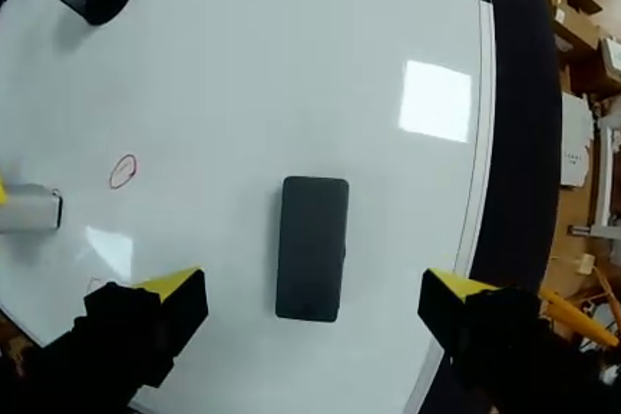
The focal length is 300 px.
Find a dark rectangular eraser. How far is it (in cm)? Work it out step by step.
Location: (313, 211)
Edges: (280, 247), (344, 251)
Apparent span = √((344 - 280)² + (251 - 247)²) = 64 px
Actual span ≈ 4.7 cm
Distance = focal length × actual span / apparent span = 300 × 4.7 / 64 = 22.0 cm
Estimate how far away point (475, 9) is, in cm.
25.9
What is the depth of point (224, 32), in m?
0.271
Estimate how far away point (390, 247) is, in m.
0.245
